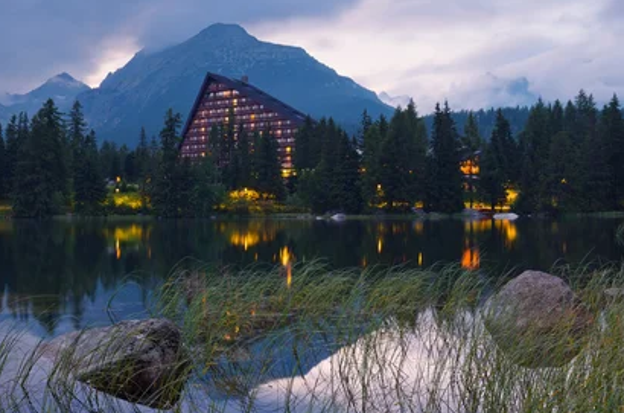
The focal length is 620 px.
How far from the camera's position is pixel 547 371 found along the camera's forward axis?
5.19 m

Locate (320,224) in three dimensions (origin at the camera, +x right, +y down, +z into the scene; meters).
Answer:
(0.66, 1.52, 51.19)

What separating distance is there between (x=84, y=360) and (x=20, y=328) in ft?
14.7

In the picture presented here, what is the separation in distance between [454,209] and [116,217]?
3623cm

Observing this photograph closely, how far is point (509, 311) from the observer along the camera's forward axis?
860 centimetres

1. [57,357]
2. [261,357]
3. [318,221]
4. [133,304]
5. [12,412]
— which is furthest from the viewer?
[318,221]

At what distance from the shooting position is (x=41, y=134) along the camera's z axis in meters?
63.1

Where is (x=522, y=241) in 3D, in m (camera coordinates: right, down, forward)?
(10.84, 1.83, 32.65)

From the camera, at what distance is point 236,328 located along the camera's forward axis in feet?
28.8

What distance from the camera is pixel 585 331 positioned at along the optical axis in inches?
297

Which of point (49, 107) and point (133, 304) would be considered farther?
point (49, 107)

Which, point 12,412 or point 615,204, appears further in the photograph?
point 615,204

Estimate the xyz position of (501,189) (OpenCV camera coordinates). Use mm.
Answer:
(21550, -1844, 72404)

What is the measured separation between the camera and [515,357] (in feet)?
18.3

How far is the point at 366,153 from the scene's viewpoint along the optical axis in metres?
69.7

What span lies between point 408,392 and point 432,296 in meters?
5.29

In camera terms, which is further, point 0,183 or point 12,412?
point 0,183

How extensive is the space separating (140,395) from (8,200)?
229 feet

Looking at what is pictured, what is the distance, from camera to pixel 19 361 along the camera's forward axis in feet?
22.4

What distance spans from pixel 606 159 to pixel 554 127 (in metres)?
17.9

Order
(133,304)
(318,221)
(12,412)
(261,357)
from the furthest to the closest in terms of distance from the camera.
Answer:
(318,221) > (133,304) > (261,357) > (12,412)

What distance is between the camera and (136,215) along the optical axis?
2591 inches

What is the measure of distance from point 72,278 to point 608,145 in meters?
60.9
